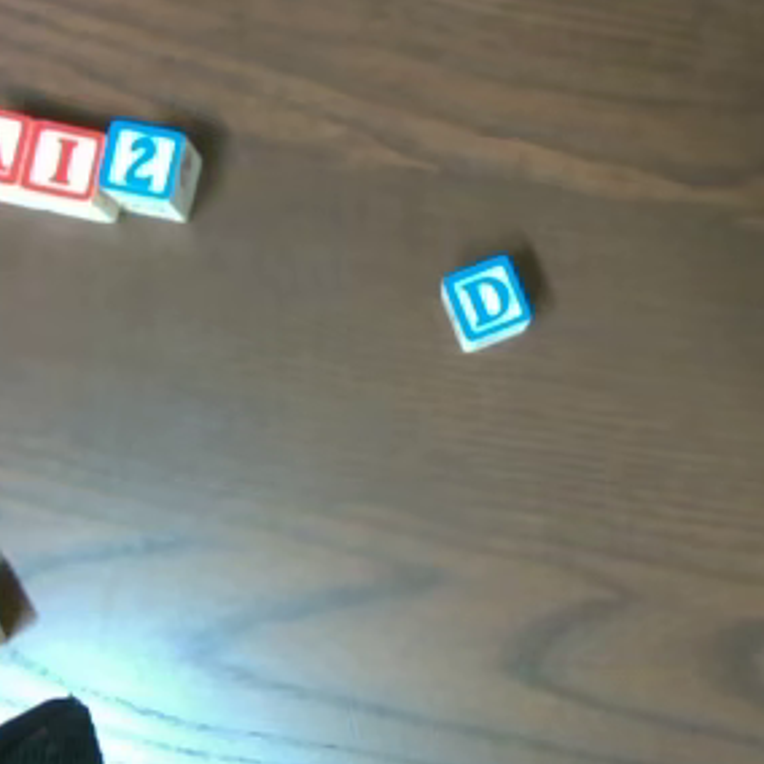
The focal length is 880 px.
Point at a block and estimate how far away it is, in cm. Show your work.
Pixel: (151, 170)
Endpoints: (142, 215), (158, 127)
Apparent size = sqrt((158 - 142)**2 + (215 - 127)**2) = 89 px
Physical size ~ 3.6 cm
Distance from the camera = focal length * physical size / apparent size = 880 * 3.6 / 89 = 35.6 cm
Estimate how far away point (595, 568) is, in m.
0.393
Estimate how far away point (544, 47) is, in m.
0.401
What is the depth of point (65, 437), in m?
0.375
